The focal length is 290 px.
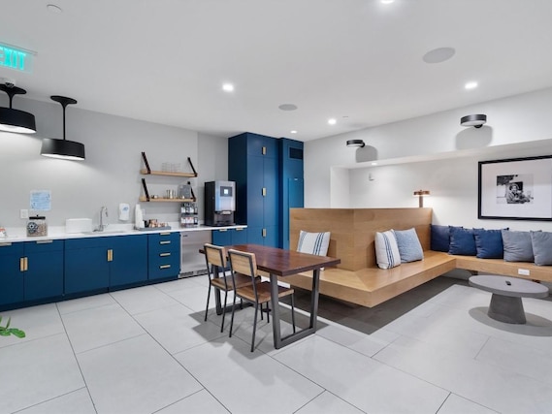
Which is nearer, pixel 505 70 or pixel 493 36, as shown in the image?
pixel 493 36

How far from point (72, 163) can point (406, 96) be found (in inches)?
199

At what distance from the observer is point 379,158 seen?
5.38m

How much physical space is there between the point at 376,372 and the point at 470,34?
3.02 meters

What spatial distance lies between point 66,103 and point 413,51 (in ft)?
15.0

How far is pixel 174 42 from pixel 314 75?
1.54 meters

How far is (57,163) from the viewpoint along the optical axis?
178 inches

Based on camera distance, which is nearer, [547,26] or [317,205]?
[547,26]

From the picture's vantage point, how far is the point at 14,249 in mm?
3744

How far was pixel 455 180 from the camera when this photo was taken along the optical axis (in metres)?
5.11

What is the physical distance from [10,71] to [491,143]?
6.12m

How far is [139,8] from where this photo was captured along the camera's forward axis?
234 centimetres

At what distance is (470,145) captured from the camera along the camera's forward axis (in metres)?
4.26

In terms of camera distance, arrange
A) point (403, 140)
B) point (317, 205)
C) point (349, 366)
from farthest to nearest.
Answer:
point (317, 205) → point (403, 140) → point (349, 366)

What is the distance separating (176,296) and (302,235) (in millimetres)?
2014

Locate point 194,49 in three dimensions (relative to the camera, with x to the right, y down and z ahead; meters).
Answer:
(-0.80, -1.55, 2.92)

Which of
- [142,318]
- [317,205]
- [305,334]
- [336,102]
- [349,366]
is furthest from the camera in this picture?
[317,205]

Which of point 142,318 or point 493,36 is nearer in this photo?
point 493,36

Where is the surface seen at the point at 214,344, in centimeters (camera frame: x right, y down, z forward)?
(-57, 130, 279)

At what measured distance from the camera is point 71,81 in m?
3.67

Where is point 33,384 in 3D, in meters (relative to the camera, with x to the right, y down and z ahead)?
(-1.80, 1.32, 2.25)

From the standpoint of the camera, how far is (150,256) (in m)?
4.79

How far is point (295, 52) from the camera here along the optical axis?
2.94 m
